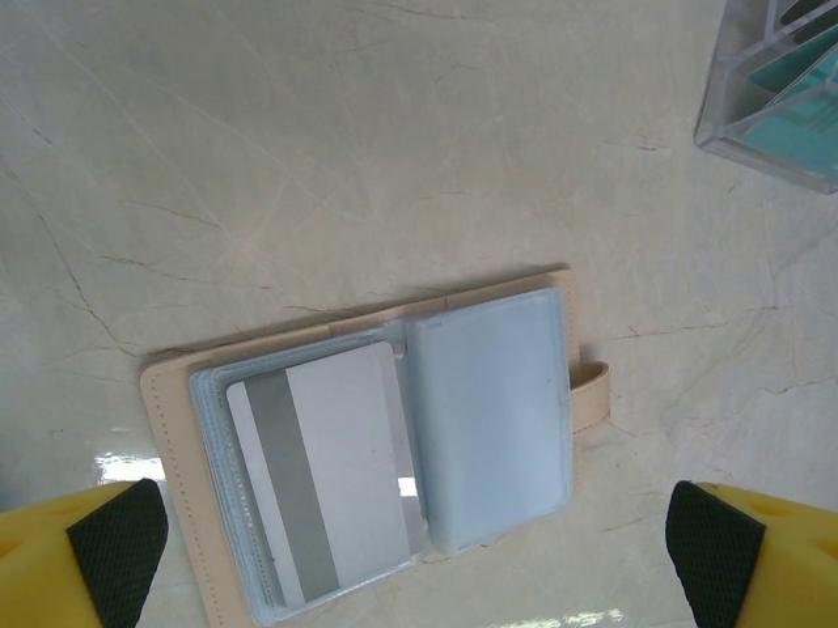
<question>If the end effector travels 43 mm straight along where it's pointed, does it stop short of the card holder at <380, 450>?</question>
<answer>Yes</answer>
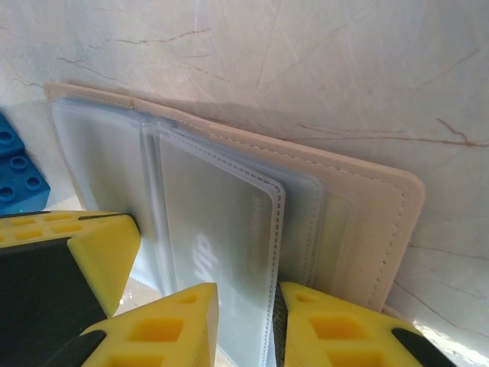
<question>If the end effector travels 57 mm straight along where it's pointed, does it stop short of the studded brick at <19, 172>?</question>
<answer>Yes</answer>
